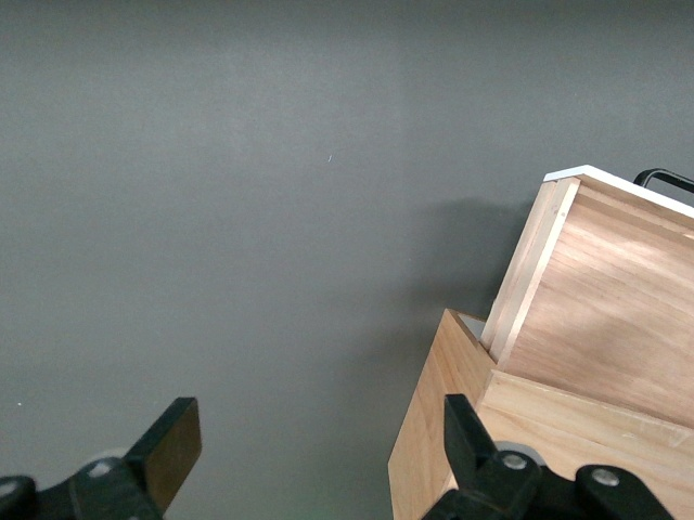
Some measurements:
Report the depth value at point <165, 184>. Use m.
0.556 meters
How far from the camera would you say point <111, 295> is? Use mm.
586 millimeters
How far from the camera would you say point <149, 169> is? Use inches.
21.8 inches
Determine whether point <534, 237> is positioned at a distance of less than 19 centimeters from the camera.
no
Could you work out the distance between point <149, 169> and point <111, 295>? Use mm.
186 millimeters
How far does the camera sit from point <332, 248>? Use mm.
569 millimeters
